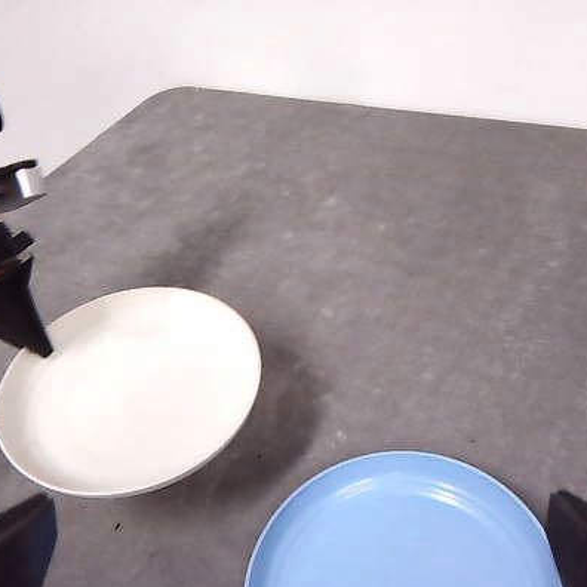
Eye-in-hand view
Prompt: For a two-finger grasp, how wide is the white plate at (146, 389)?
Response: roughly 18.7 cm

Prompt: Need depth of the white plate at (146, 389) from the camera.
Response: roughly 50.1 cm

